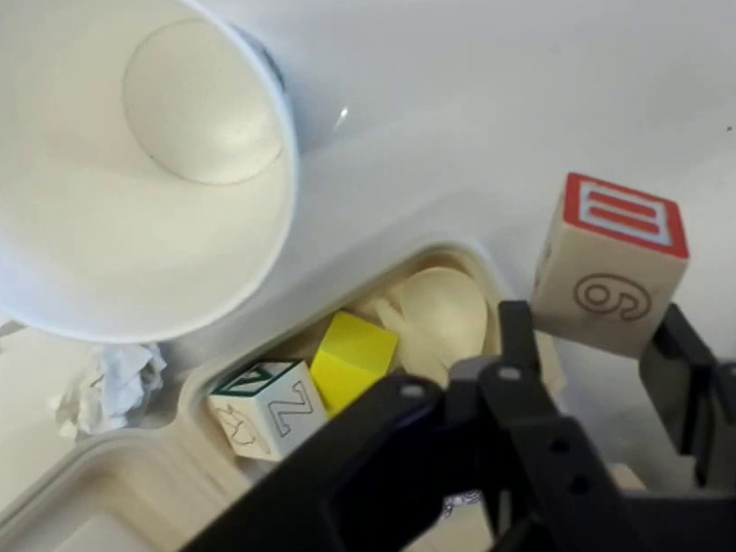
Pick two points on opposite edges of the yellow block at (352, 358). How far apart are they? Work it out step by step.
Real size ≈ 4.2 cm
Opposite edges: (327, 410), (370, 323)
Size in pixels = √((370 − 327)² + (410 − 323)²) = 97 px
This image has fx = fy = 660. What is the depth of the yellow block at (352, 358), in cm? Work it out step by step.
Distance = focal length × real size ÷ size in pixels = 660 × 4.2 ÷ 97 = 28.6 cm
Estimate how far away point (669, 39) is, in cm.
26.4
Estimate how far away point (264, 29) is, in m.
0.246
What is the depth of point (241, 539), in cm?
8.4
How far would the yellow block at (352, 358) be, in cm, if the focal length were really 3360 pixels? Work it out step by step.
Distance = focal length × real size ÷ size in pixels = 3360 × 4.2 ÷ 97 = 145.5 cm
